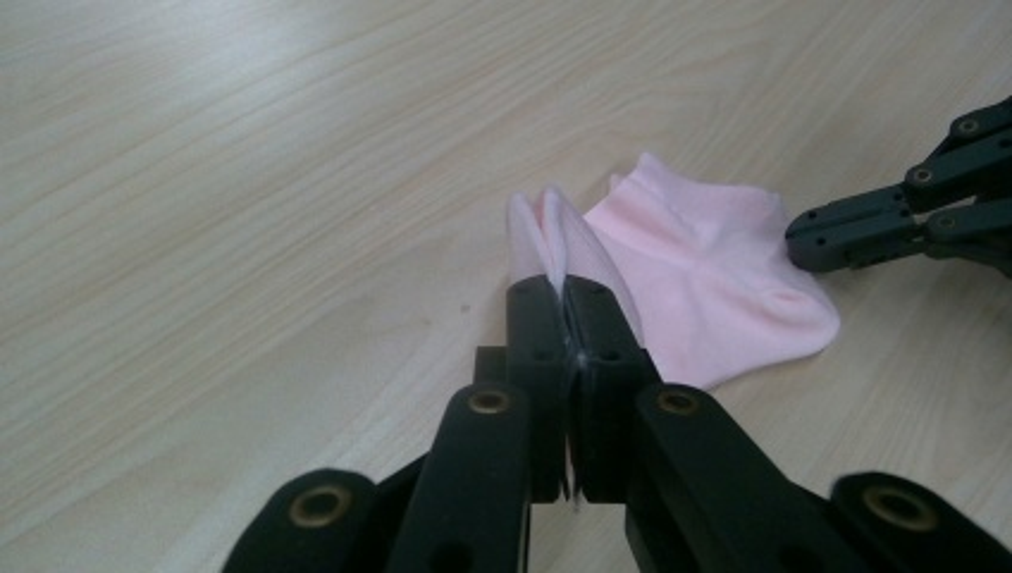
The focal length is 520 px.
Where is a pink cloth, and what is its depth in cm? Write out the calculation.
Position in the image: (736, 309)
Edge pixels: (659, 161), (758, 365)
Span in pixels = √((758 - 659)² + (365 - 161)²) = 227 px
Real span ≈ 9.0 cm
Depth = focal length · real span / span in pixels = 520 · 9.0 / 227 = 20.6 cm
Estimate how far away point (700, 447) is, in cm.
6.3
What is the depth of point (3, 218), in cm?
18.2
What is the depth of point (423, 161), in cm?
21.6
